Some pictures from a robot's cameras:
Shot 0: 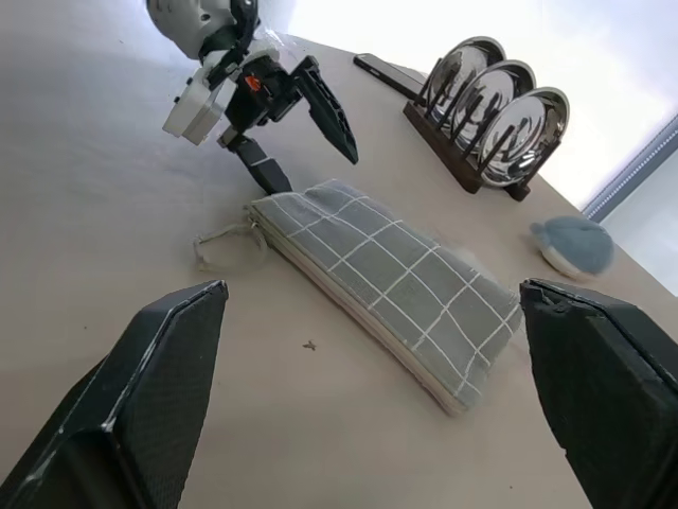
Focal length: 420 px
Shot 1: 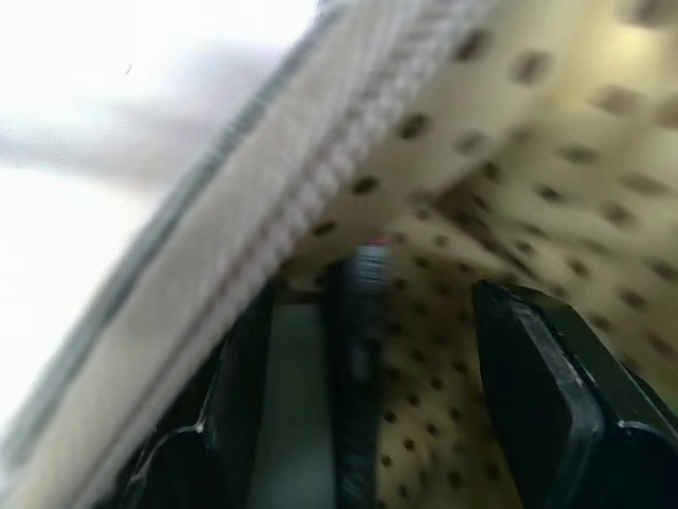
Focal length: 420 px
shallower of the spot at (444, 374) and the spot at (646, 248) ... the spot at (646, 248)
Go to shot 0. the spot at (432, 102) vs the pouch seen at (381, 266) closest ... the pouch seen at (381, 266)
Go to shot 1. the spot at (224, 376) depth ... 64 mm
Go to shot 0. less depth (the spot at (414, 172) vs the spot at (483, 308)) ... the spot at (483, 308)
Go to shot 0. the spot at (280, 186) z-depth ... 370 mm
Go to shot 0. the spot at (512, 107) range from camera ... 555 mm
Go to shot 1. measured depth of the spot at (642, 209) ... 69 mm
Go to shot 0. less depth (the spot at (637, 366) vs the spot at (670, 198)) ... the spot at (637, 366)
